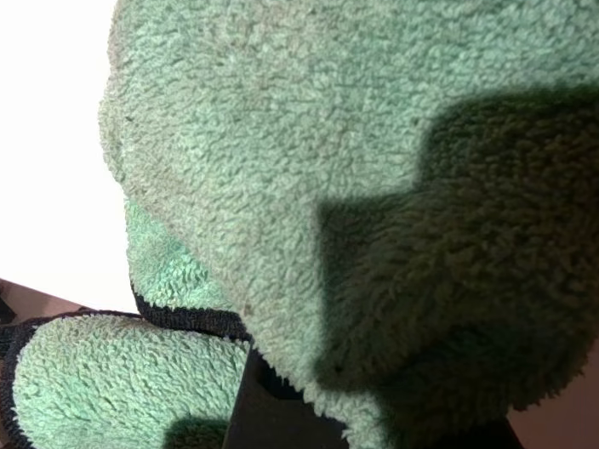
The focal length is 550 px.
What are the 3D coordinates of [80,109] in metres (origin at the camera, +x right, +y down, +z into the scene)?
(-0.144, -0.075, 0.364)

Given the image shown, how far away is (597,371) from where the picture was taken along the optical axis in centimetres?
30.7

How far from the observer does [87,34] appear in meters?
0.360

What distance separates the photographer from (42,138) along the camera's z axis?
0.370 m

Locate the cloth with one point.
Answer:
(385, 168)

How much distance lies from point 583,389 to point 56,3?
40.3 cm

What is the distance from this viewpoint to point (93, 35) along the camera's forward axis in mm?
359

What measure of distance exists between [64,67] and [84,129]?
0.139ft

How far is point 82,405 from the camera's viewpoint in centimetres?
12.8

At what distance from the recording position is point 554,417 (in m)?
0.313

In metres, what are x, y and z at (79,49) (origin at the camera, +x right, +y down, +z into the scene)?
(-0.143, -0.113, 0.361)

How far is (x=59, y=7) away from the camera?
36.3 cm

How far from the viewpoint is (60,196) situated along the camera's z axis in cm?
37.0
